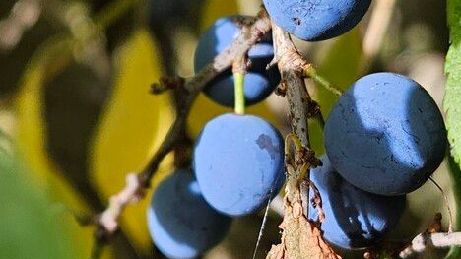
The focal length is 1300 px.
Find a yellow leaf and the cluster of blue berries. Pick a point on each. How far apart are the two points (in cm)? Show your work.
Yellow leaf: at (131, 130), depth ~ 19.4 cm
Cluster of blue berries: at (356, 127), depth ~ 12.9 cm
Offset in the image plane ~ 3.0 cm
Depth offset = 19.4 - 12.9 = 6.5 cm
Distance = sqrt(offset in the image plane**2 + depth offset**2) = sqrt(3.0**2 + 6.5**2) = 7.2 cm
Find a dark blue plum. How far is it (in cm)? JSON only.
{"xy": [385, 134], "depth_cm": 12.9}
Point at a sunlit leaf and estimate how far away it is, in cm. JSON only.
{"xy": [39, 137], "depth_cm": 19.3}
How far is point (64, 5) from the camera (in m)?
0.26
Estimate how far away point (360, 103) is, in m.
0.13
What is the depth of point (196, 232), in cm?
15.4
